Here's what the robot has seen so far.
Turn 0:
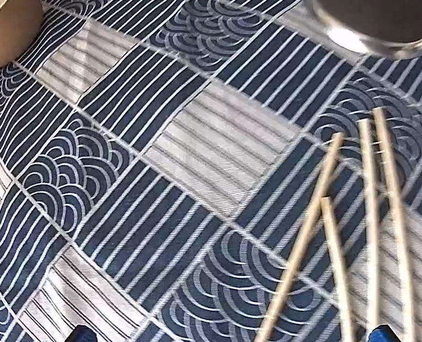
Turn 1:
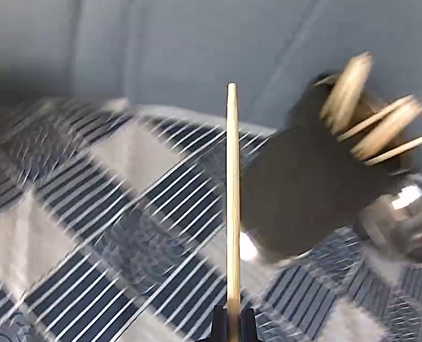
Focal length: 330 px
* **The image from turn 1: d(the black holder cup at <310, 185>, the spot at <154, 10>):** 21.0 centimetres
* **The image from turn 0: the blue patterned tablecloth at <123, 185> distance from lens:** 21.4 centimetres
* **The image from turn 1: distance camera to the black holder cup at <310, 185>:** 24.3 centimetres
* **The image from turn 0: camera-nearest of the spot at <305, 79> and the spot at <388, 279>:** the spot at <388, 279>
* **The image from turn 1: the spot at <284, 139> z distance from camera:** 25.0 centimetres
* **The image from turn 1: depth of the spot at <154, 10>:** 28.4 centimetres
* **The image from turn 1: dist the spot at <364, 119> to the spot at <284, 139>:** 8.2 centimetres
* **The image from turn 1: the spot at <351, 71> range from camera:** 25.1 centimetres
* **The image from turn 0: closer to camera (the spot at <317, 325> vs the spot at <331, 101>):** the spot at <317, 325>
